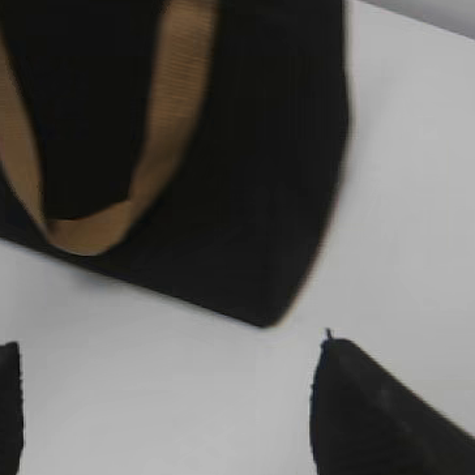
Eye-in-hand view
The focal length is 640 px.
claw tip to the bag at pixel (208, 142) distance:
8.0 in.
